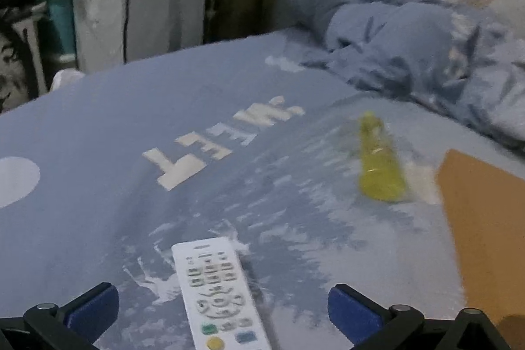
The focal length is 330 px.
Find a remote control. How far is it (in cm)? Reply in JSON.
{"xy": [231, 344], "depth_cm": 18.5}
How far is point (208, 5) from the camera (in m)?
1.033
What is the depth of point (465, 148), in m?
0.440
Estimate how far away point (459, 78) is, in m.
0.528
